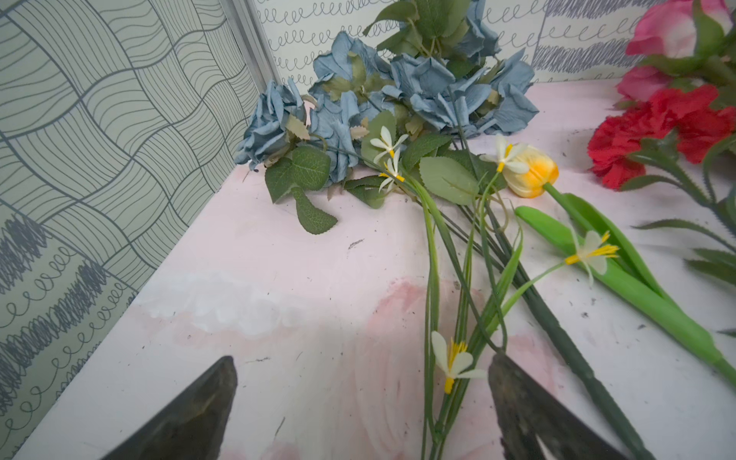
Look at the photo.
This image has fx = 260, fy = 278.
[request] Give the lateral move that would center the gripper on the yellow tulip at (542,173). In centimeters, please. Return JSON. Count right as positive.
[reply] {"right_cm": 13.3}
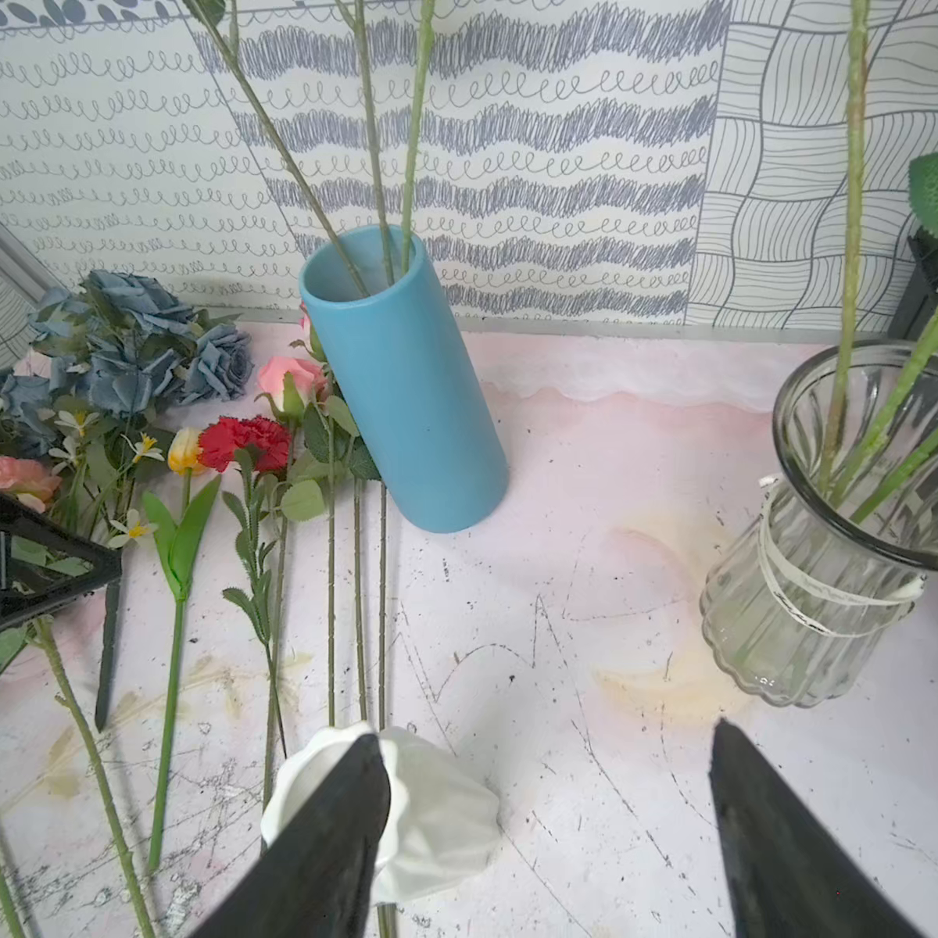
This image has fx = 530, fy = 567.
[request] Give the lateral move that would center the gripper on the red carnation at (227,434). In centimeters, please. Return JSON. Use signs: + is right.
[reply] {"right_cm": -26.4}
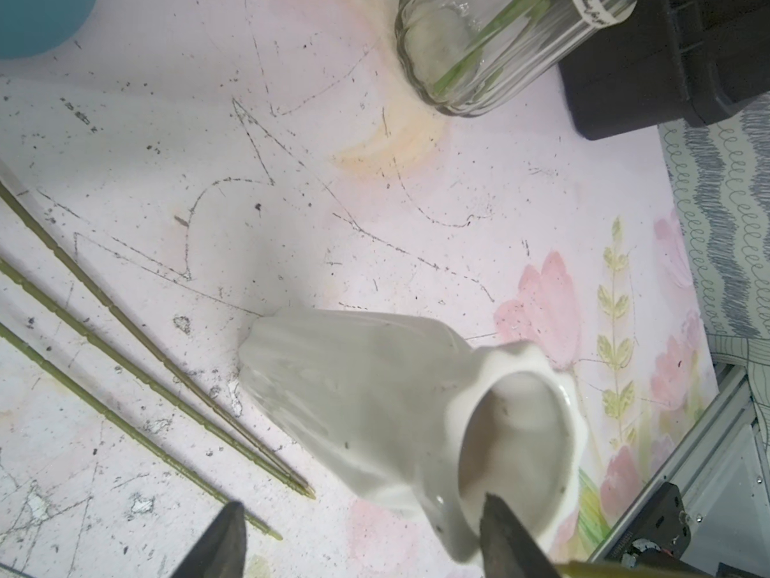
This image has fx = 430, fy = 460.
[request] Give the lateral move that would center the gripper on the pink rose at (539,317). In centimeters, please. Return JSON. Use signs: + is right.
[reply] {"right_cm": 15.3}
